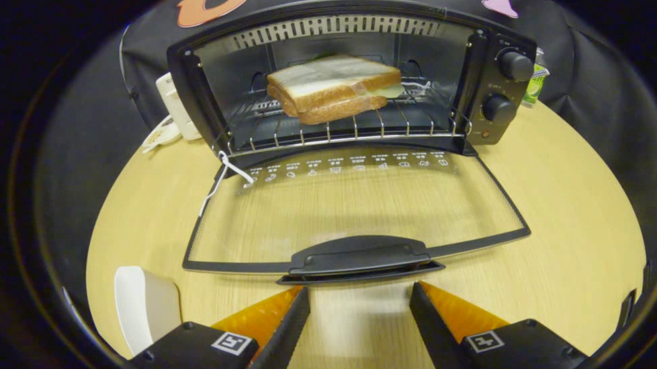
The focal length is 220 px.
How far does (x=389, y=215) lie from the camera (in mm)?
179

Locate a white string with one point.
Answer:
(220, 174)

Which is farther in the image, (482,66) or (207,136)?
(207,136)

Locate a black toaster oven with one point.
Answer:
(493,87)

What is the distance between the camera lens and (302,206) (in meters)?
0.197

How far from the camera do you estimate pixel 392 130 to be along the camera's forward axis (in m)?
0.201

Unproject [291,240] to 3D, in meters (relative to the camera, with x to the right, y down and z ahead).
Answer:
(-0.032, 0.053, 0.175)

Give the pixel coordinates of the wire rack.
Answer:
(355, 131)

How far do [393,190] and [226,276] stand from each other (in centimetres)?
18.0

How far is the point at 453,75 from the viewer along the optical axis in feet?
0.524

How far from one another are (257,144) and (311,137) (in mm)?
57

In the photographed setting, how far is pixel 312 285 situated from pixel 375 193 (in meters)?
0.109

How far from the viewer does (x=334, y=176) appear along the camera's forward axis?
0.219 meters

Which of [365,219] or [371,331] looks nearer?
[371,331]

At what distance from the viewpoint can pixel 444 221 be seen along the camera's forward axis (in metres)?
0.165

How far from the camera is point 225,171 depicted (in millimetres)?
213

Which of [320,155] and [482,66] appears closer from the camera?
[482,66]

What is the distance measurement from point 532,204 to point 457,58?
0.635 feet

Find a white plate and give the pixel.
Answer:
(143, 304)

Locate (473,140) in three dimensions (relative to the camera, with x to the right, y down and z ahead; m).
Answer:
(0.158, -0.061, 0.197)

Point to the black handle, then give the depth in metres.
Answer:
(359, 257), 0.131 metres

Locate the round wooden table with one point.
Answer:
(570, 228)

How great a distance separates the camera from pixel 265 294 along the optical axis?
148mm
